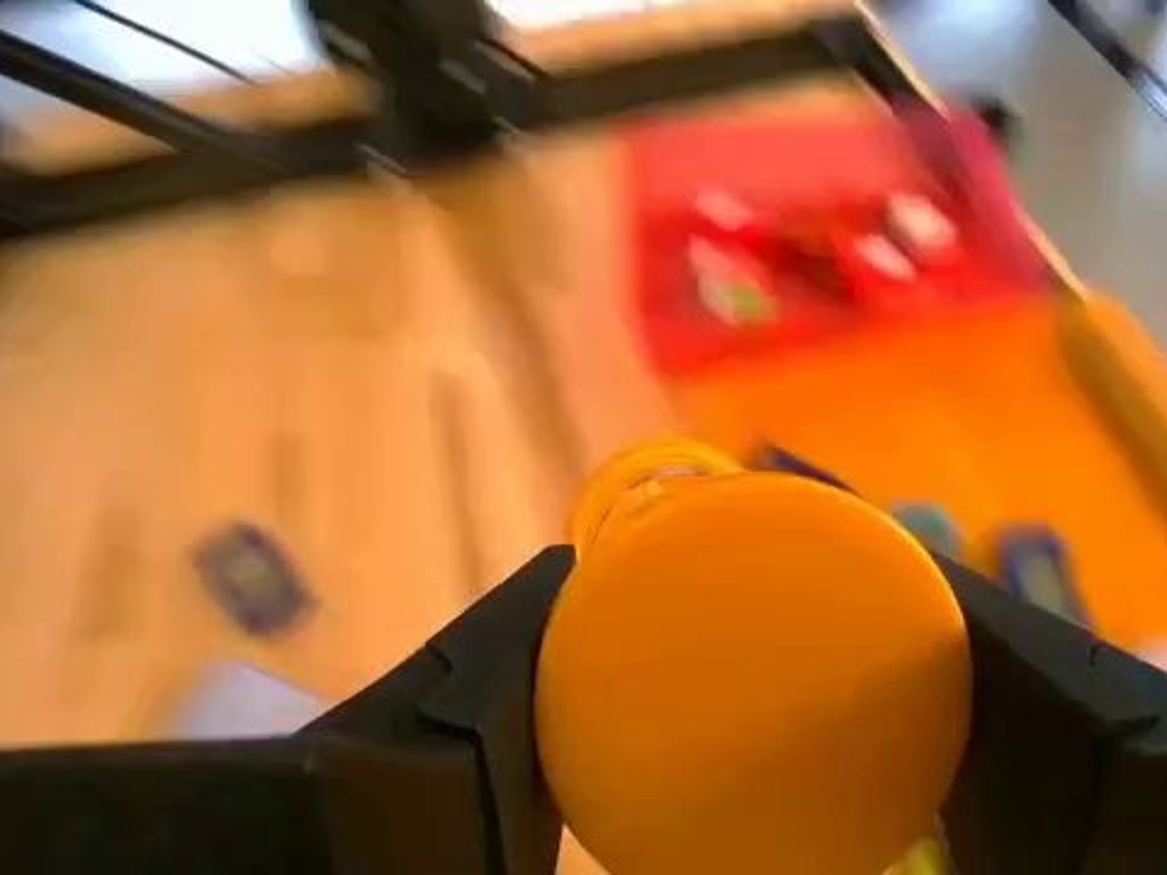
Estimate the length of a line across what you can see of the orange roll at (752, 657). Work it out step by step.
Real size: about 4.2 cm
Edges: (540, 657), (968, 657)
Apparent size = 968 - 540 = 428 px
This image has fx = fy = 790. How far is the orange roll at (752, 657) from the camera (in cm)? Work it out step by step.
Depth = focal length * real size / apparent size = 790 * 4.2 / 428 = 7.8 cm
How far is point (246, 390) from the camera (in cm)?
52.6
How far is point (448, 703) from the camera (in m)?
0.063
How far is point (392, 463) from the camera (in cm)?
49.0
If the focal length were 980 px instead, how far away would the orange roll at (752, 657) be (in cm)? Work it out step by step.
Depth = focal length * real size / apparent size = 980 * 4.2 / 428 = 9.6 cm
